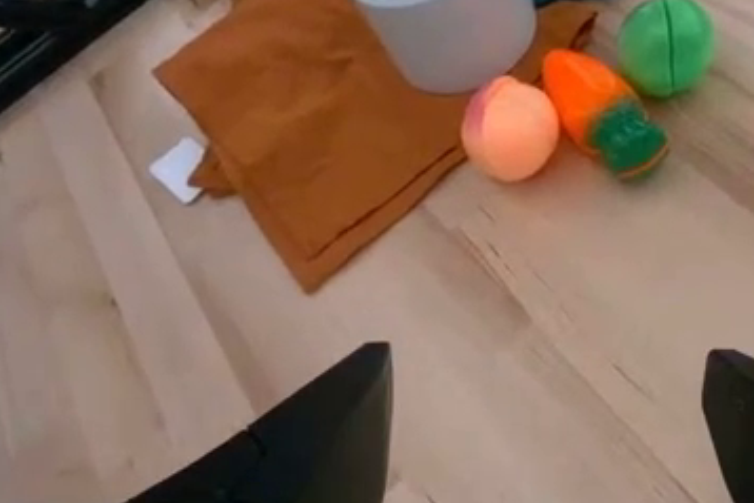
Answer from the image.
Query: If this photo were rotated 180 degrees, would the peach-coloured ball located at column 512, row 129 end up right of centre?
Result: no
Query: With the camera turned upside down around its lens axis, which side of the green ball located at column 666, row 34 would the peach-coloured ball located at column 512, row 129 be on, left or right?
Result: right
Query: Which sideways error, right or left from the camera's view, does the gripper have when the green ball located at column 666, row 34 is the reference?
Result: left
